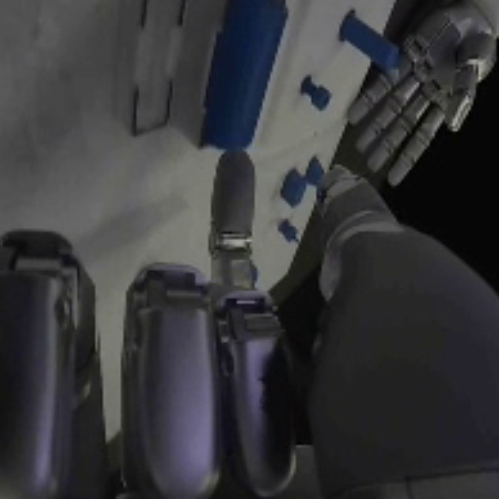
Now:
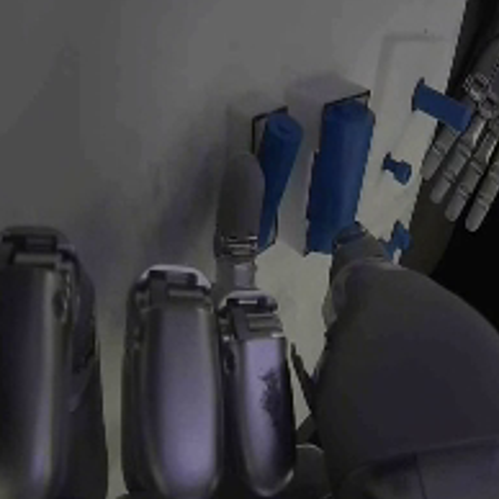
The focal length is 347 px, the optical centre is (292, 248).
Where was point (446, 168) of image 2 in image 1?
[374, 118]
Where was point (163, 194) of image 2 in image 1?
[44, 37]
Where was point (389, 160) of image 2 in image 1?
[308, 83]
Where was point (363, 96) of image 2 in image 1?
out of view
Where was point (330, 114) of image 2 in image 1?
out of view
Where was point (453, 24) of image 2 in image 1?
out of view
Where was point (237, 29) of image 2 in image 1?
out of view
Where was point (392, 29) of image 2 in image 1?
out of view
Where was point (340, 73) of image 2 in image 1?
out of view
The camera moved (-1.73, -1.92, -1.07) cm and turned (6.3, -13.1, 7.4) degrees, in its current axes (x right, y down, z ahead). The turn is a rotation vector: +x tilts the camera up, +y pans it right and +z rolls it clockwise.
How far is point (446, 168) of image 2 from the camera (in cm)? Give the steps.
In image 1: (374, 118)
Lens distortion: too large to triangulate
Estimated depth ~ 36.7 cm
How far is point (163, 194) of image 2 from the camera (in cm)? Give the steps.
In image 1: (44, 37)
Lens distortion: too large to triangulate
Estimated depth ~ 12.1 cm
